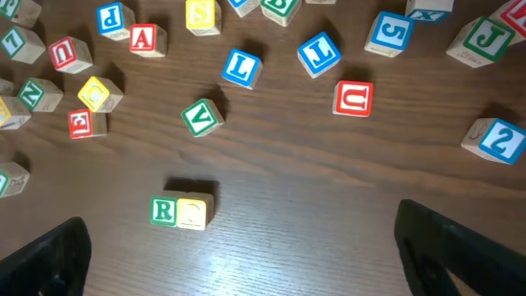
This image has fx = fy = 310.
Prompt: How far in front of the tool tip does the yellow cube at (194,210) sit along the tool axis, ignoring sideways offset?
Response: 0.176 m

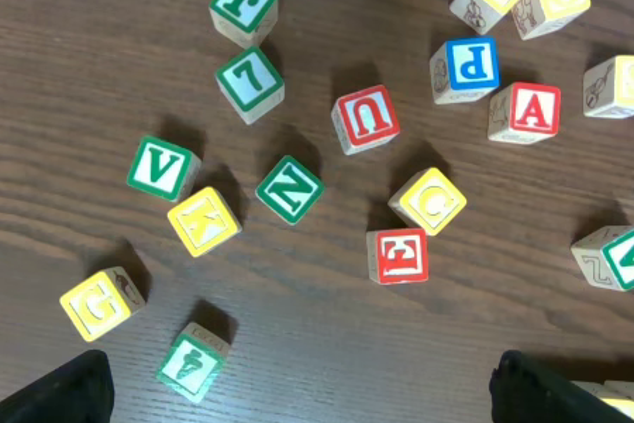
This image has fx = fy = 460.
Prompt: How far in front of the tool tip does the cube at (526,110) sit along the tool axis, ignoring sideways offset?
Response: 0.197 m

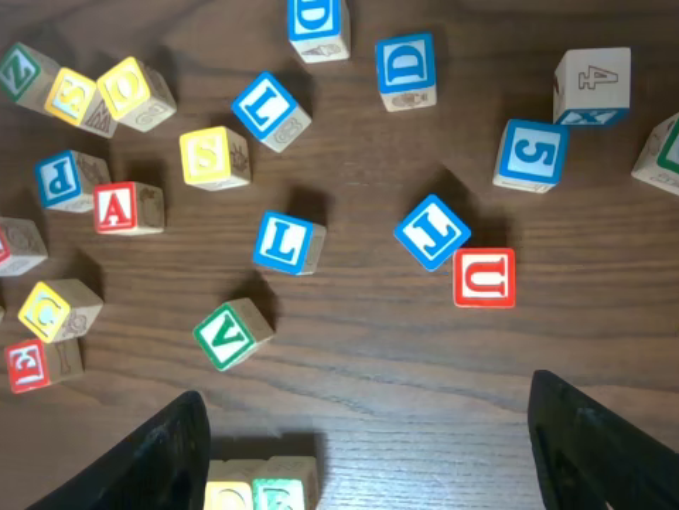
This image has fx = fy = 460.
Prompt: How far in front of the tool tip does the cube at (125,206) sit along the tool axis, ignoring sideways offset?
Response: 0.192 m

